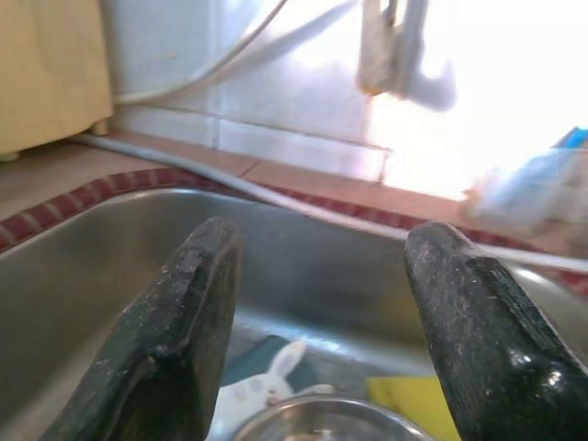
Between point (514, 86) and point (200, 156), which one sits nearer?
point (514, 86)

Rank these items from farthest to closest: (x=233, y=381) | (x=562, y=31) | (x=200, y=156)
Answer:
(x=200, y=156) > (x=562, y=31) > (x=233, y=381)

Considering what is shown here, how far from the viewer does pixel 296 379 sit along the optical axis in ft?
0.883

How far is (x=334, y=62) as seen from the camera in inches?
13.73

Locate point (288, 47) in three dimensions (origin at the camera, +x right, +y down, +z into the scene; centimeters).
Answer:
(-0.4, -16.2, 35.4)

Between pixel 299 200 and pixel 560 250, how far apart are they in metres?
0.212

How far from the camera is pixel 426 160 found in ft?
1.188

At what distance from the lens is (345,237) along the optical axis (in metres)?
0.319

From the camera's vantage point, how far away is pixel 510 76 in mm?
315

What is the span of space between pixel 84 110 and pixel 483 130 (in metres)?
0.382

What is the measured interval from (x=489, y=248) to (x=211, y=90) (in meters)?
0.305

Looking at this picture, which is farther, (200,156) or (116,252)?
(200,156)

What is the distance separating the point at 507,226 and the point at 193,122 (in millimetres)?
328

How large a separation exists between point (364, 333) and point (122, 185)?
26.2cm

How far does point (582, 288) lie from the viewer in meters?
0.259

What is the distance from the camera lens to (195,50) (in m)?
0.378

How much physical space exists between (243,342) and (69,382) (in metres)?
0.146

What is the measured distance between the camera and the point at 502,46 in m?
0.308

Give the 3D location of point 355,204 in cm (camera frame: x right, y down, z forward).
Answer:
(5.6, -1.1, 33.3)

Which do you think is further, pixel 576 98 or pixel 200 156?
pixel 200 156

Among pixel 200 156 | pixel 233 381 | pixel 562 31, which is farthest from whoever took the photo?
pixel 200 156

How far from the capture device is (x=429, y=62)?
0.328 meters

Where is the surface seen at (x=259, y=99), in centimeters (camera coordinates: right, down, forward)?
(-3.5, -12.1, 38.3)
